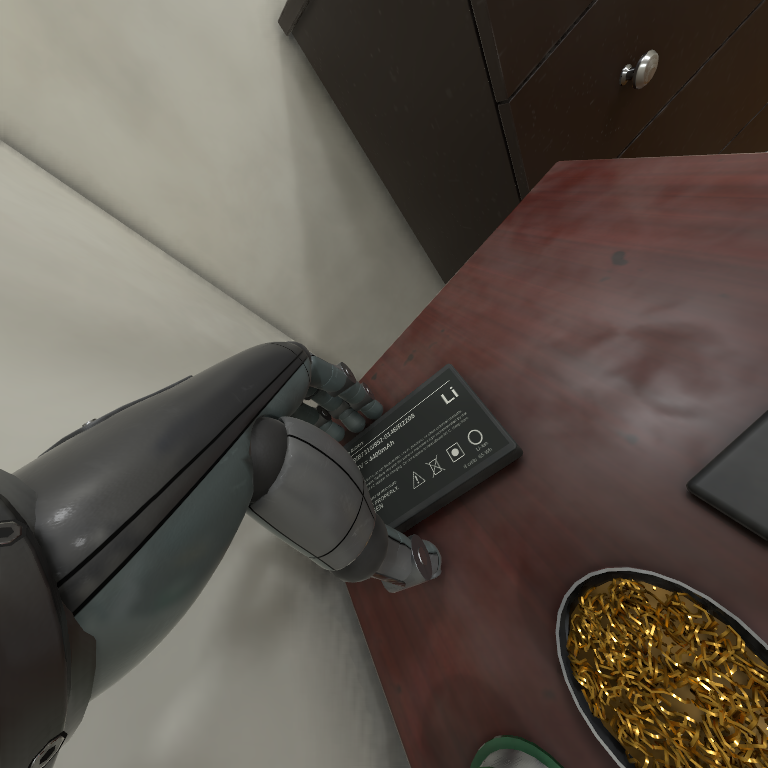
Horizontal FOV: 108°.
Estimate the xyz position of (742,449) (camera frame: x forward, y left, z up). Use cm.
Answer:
(11.1, -14.4, -2.6)

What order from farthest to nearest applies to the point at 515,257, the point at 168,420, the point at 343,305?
the point at 343,305, the point at 515,257, the point at 168,420

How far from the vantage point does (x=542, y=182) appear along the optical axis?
0.254 m

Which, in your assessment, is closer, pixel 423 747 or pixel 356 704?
pixel 423 747

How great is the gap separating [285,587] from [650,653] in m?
0.189

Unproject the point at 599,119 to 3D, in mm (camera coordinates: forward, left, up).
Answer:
(396, -309, 380)

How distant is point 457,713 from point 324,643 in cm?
8.7

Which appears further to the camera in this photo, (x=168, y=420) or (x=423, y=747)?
(x=423, y=747)

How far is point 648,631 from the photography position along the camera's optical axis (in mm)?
91

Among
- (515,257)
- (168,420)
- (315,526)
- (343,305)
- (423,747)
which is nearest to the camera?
(168,420)

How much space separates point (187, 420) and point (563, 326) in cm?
20.9

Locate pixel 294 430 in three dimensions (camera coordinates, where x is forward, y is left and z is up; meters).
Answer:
(0.087, 0.028, -0.015)

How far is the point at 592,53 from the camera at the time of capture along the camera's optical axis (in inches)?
13.41

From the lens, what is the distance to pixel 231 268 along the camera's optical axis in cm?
66.0

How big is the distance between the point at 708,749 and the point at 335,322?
87.2cm

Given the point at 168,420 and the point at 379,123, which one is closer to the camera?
the point at 168,420

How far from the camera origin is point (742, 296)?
138mm

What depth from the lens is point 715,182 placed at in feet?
0.552

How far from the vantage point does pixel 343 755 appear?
139 mm

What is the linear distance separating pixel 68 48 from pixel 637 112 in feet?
2.856

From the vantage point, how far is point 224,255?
0.641 m

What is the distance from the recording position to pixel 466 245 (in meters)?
0.651

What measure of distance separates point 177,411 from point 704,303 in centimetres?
23.8
